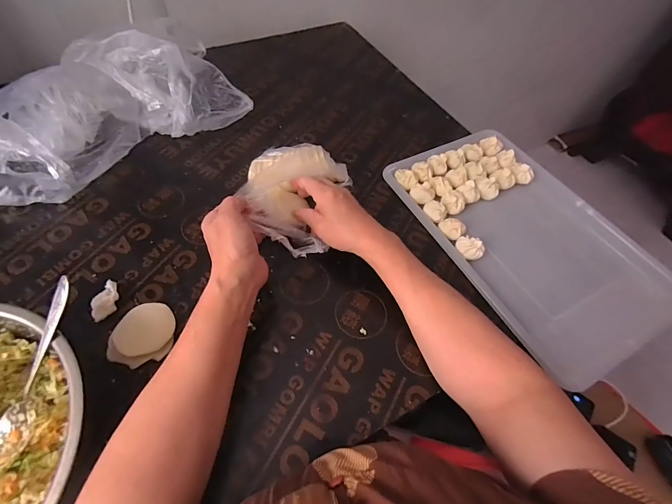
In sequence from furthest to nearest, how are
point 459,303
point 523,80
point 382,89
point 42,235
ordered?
point 523,80 → point 382,89 → point 42,235 → point 459,303

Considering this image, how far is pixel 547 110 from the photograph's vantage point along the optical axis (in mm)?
1645

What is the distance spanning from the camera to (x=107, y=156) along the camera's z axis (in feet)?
1.618

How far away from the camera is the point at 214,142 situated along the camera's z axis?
542 millimetres

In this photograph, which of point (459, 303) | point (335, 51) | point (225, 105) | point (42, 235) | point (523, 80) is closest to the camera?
point (459, 303)

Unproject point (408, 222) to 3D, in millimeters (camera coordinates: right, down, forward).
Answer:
(105, -43, 471)

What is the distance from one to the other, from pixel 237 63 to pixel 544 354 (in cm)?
70.0

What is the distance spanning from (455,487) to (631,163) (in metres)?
1.833

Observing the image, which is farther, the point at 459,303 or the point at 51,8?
the point at 51,8

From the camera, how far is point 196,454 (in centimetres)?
26.0

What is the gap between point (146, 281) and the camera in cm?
40.4

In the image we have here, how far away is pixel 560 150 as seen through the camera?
1.727 meters

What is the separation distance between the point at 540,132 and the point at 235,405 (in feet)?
6.592

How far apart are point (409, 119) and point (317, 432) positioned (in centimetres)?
52.6

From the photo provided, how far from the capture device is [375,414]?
1.116 ft

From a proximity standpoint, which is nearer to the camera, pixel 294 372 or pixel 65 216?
pixel 294 372

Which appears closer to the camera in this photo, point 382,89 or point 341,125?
point 341,125

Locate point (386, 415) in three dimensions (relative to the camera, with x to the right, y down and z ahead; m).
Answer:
(0.052, 0.169, 0.340)

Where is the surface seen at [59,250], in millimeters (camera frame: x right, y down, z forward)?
(-354, -2, 419)

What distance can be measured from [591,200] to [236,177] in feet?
6.284

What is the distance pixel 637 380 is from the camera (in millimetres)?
1127

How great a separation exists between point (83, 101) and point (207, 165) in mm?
197

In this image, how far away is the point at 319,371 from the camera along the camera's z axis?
0.360m
